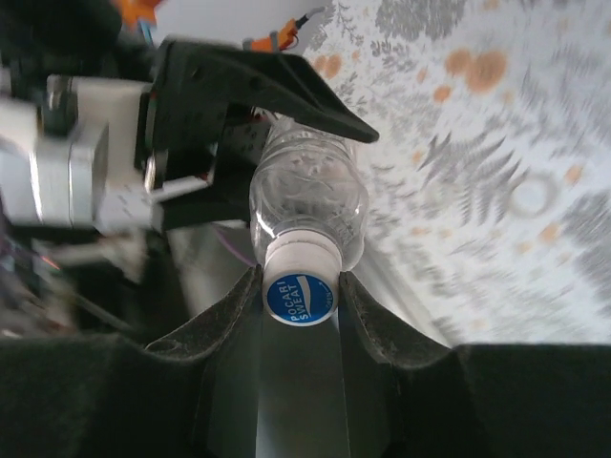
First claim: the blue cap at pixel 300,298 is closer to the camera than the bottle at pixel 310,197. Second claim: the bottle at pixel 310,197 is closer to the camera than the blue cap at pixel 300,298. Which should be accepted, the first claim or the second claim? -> the first claim
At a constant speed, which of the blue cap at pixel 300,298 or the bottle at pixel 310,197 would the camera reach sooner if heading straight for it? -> the blue cap
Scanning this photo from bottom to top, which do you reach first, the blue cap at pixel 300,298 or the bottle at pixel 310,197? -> the blue cap
